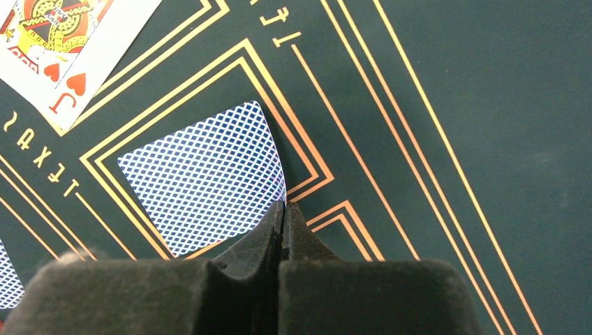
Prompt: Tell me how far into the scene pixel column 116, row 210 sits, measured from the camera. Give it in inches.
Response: ~6.5 inches

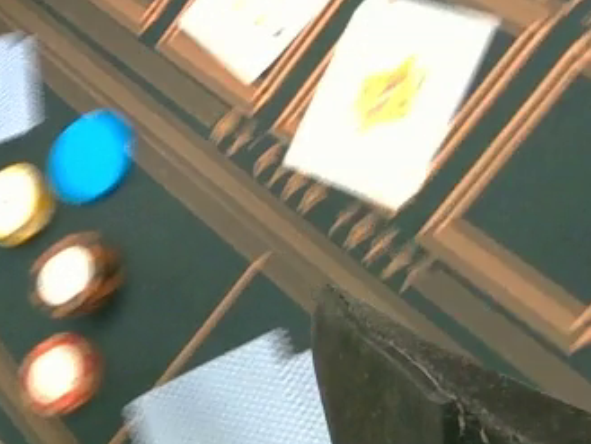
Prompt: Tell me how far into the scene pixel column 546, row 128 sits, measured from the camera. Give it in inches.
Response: ~14.1 inches

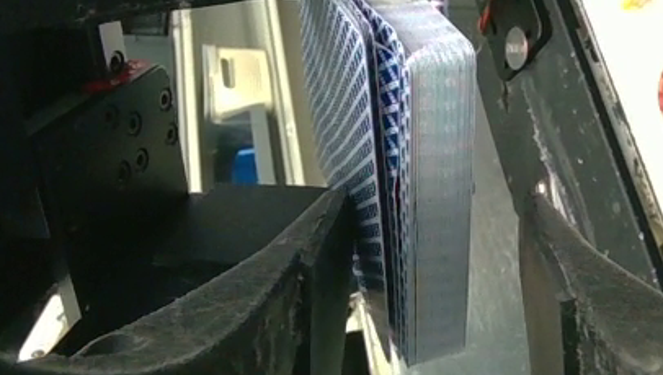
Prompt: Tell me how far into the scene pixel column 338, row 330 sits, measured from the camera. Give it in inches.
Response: ~4.9 inches

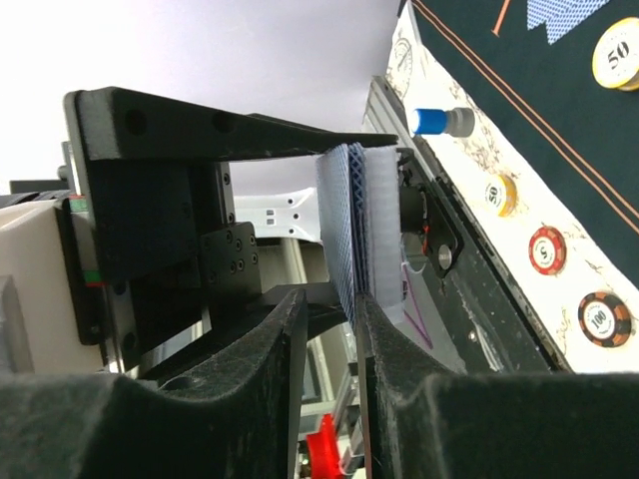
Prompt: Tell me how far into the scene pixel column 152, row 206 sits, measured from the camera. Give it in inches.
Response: ~6.4 inches

